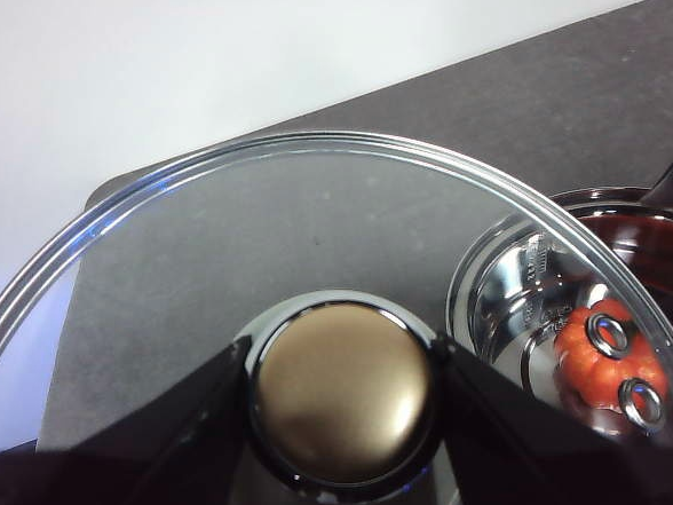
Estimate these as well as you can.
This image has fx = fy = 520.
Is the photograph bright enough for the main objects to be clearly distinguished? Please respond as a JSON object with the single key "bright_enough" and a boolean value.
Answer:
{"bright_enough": true}
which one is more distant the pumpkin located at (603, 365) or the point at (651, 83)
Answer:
point at (651, 83)
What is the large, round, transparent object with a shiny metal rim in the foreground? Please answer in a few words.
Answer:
A glass lid
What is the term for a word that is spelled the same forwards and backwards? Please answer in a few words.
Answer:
A palindrome
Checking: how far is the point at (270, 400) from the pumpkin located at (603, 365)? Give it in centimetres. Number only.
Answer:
30.3
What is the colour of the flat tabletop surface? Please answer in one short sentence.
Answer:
The tabletop surface is grey.
